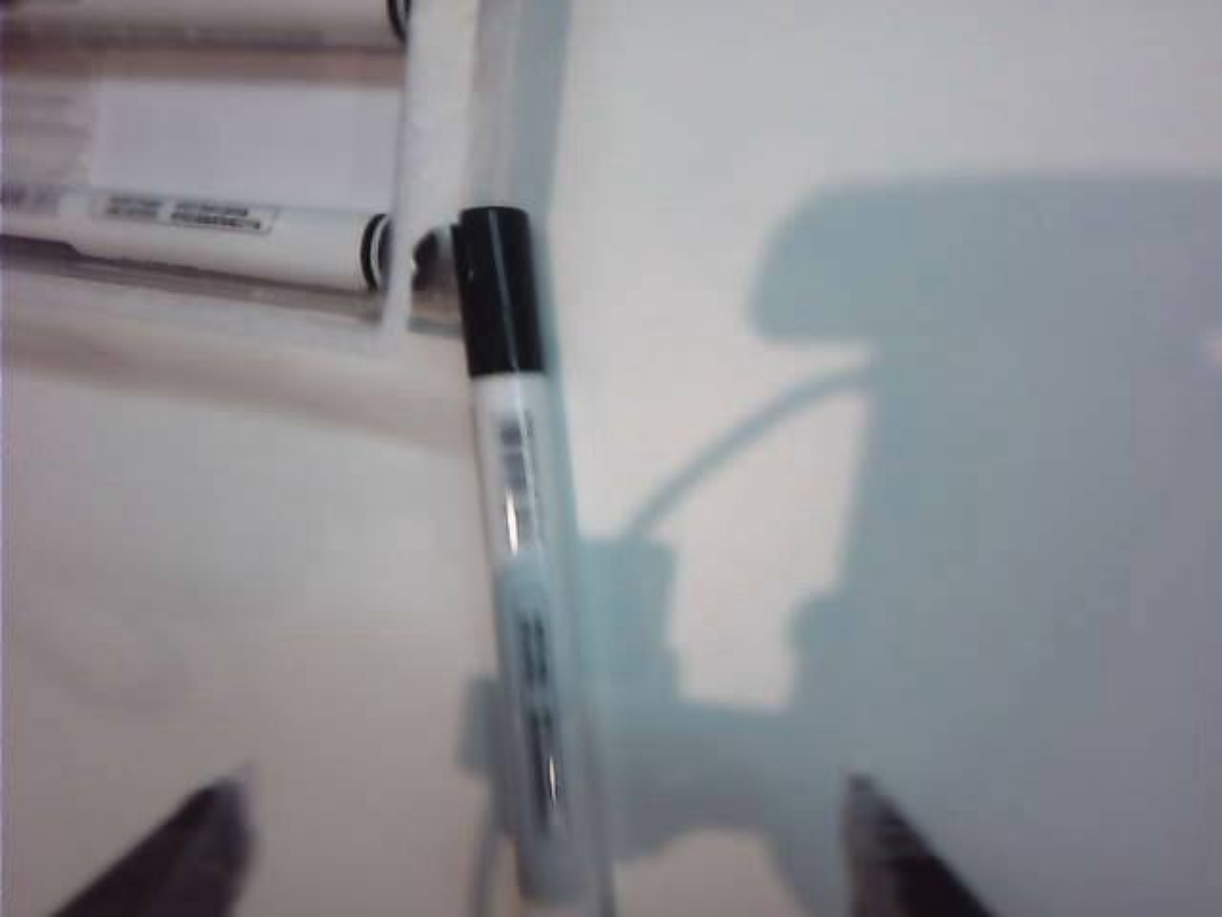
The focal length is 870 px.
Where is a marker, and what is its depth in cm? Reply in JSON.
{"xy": [333, 249], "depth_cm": 17.1}
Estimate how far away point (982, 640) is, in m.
0.159
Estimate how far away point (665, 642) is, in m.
0.174
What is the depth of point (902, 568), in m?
0.162
